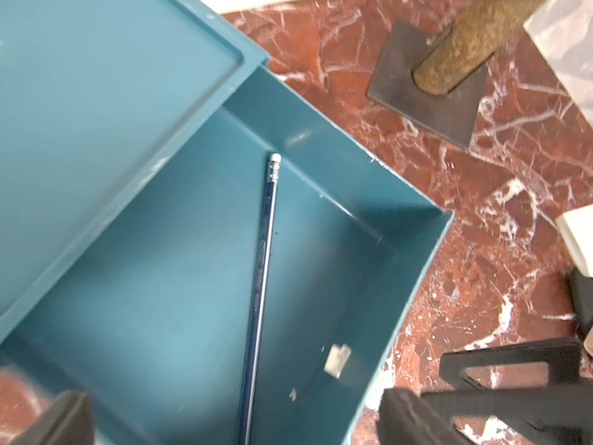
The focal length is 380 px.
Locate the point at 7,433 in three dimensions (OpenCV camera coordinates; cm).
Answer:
(-24.1, 16.5, 29.0)

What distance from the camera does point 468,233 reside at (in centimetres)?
49.1

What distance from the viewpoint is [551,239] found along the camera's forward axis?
1.728 feet

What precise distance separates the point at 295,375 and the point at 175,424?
0.07m

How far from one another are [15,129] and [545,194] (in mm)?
590

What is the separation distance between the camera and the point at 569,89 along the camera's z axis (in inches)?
26.99

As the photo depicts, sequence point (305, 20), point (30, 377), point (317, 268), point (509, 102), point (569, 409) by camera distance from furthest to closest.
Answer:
point (509, 102) > point (305, 20) > point (317, 268) > point (569, 409) > point (30, 377)

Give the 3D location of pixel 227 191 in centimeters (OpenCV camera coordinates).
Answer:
(-4.7, -2.0, 24.6)

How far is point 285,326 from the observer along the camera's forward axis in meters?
0.24

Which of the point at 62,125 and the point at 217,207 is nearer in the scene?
the point at 62,125

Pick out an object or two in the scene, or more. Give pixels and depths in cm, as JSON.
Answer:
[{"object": "open drawer", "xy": [165, 327], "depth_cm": 21.2}]

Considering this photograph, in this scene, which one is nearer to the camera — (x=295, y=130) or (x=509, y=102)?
(x=295, y=130)

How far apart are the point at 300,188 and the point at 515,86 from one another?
0.47m

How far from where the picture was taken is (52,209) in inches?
5.66

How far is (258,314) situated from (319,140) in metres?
0.10

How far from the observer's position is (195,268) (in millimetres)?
227

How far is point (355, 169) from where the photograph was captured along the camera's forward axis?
9.30 inches

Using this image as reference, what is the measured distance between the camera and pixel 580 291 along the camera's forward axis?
495 mm
